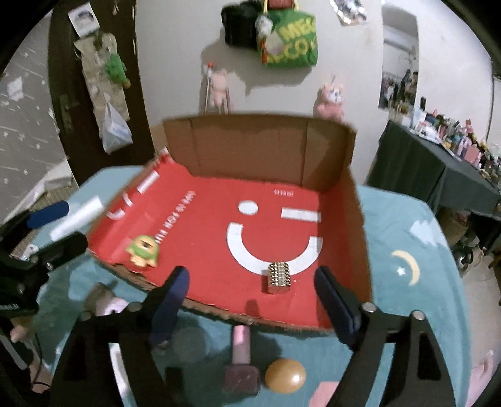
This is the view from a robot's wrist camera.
Query: What would the coordinates of the studded metallic cylinder be in the camera's reference frame (x right, y down, z forward), in millimetres?
Result: (30, 65, 199)
Query: camera frame is x right, y down, z forward. where is the green-and-yellow toy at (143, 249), in millimetres?
Result: (-139, 41, 218)
